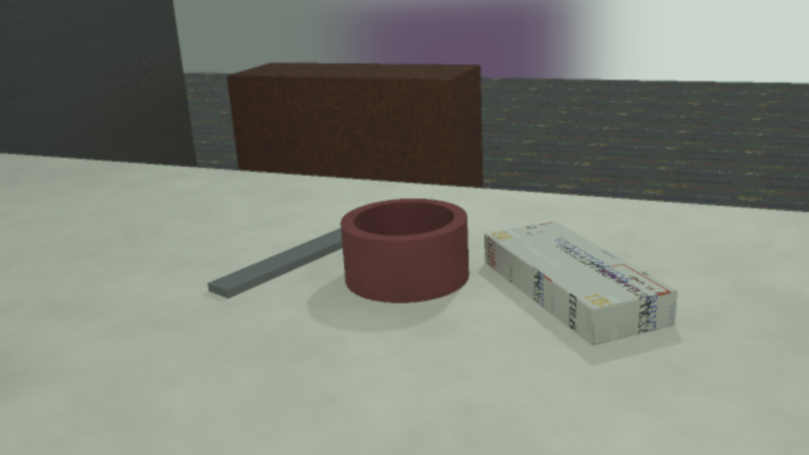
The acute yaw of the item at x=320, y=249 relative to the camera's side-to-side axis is 50 degrees.
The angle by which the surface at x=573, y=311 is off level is 90 degrees.
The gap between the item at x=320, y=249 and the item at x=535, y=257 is 12.0 centimetres.
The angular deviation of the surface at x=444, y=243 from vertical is 0 degrees.
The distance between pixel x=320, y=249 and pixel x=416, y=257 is 12.8 centimetres.
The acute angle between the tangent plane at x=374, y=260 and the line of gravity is 0 degrees.
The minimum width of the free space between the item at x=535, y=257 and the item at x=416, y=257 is 1.7 centimetres.
